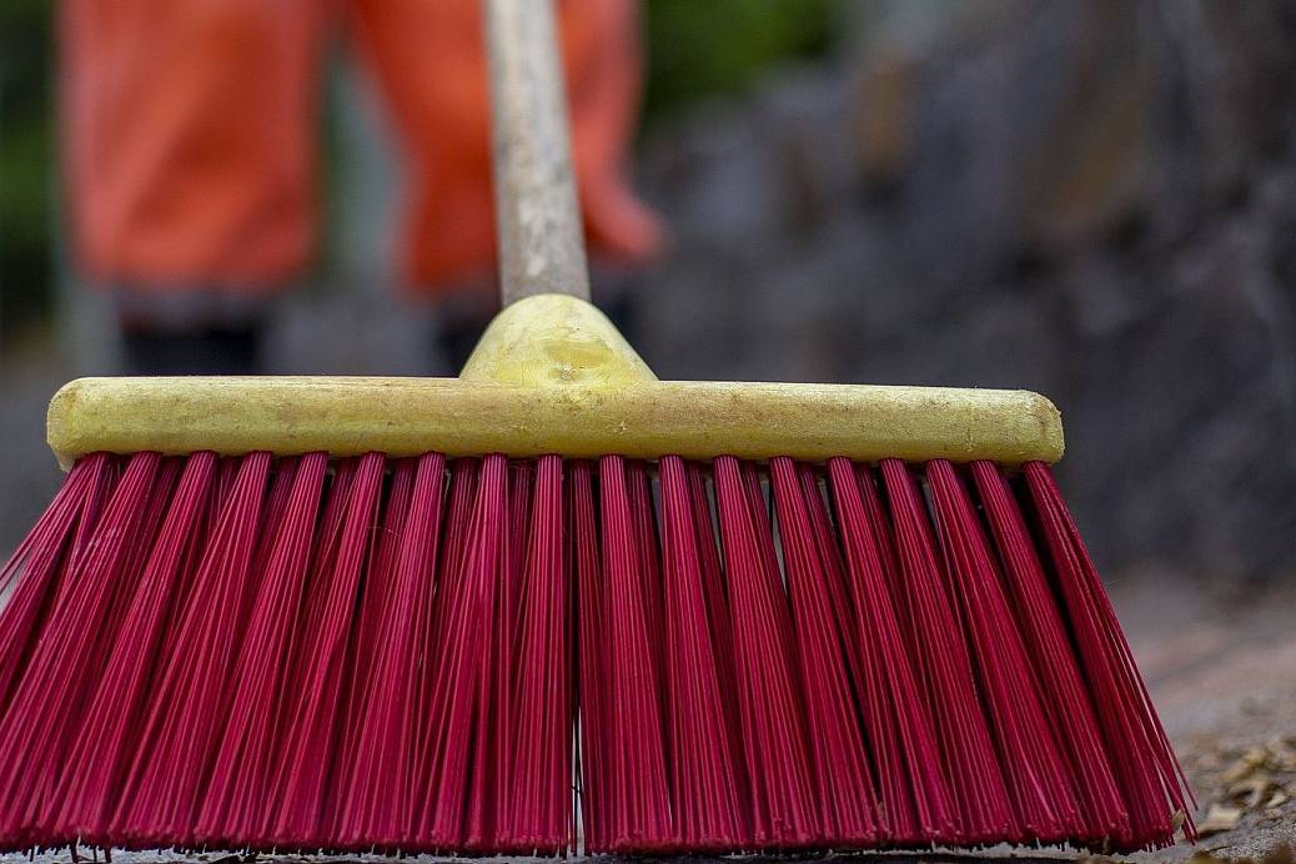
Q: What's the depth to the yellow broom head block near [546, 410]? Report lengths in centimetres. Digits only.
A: 72.6
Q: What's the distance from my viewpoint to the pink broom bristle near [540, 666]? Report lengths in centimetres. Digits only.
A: 69.8
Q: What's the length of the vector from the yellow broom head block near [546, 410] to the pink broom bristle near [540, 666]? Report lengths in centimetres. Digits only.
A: 7.9
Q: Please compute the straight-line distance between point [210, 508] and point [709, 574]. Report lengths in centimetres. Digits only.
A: 15.2
